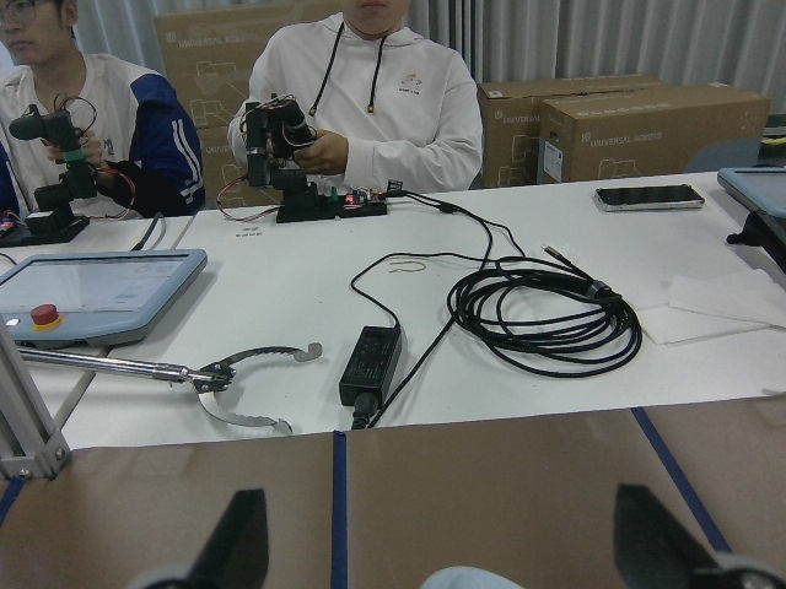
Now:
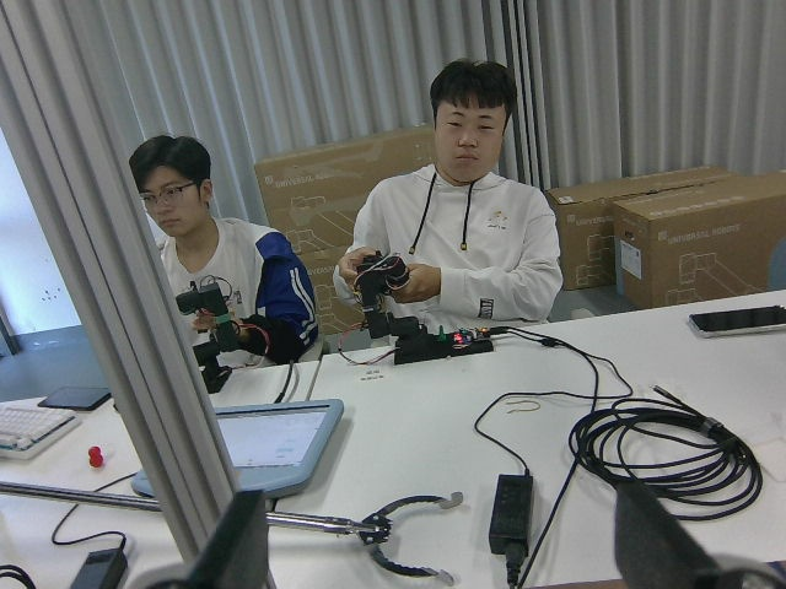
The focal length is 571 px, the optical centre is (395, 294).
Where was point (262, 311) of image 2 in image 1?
[138, 164]
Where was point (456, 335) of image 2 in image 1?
[348, 196]
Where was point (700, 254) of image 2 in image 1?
[620, 161]
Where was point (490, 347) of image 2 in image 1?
[384, 211]
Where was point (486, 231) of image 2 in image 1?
[398, 95]
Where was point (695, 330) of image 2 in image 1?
[599, 204]
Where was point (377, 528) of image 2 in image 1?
[216, 376]
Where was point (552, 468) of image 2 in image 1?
[425, 325]
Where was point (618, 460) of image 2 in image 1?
[495, 318]
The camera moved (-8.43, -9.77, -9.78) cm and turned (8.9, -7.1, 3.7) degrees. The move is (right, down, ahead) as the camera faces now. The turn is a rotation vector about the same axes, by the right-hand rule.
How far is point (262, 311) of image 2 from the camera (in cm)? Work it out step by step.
In image 1: (138, 164)
Lens distortion: small
Corrected for the turn = (138, 164) rotated by (-8.9, 7.1, -3.7) degrees = (219, 272)
Shift in x = 219 - 262 = -43 px
Pixels from centre = 219 - 395 = -176 px
Depth = (focal length · move right - pixels from centre · move ahead) / shift = (571 · (-8.43) - (-176) · (-9.78)) / (-43) = (-4813.53 - 1721.28) / (-43) = -6534.81 / (-43) = 152.0 cm
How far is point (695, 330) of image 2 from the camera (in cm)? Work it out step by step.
In image 1: (599, 204)
Lens distortion: small
Corrected for the turn = (599, 204) rotated by (-8.9, 7.1, -3.7) degrees = (676, 275)
Shift in y = 275 - 330 = -55 px
Pixels from centre = 275 - 294 = -19 px
Depth = (focal length · move down - pixels from centre · move ahead) / shift = (571 · (-9.77) - (-19) · (-9.78)) / (-55) = (-5578.67 - 185.82) / (-55) = -5764.49 / (-55) = 104.8 cm
